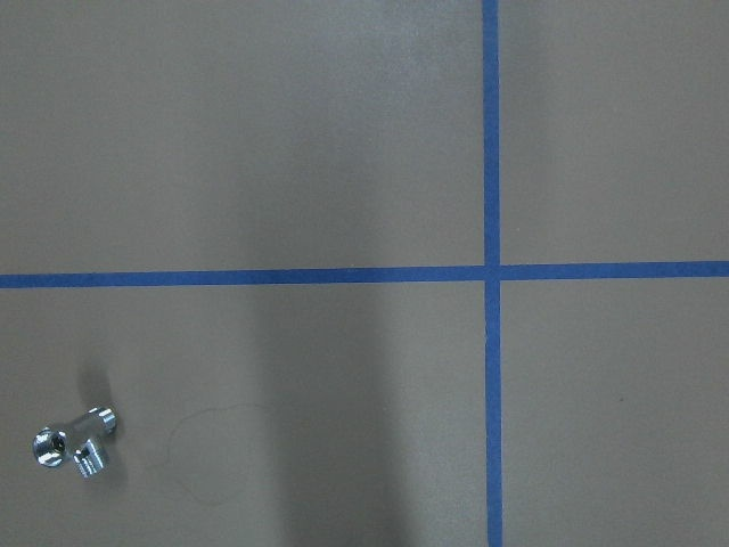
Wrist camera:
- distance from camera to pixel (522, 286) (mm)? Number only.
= 347
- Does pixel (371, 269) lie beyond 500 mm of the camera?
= no
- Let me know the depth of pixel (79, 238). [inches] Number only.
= 14.9
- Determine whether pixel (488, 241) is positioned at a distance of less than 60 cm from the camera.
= yes
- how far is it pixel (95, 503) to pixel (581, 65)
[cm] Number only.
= 45.6
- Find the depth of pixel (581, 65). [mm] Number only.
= 338
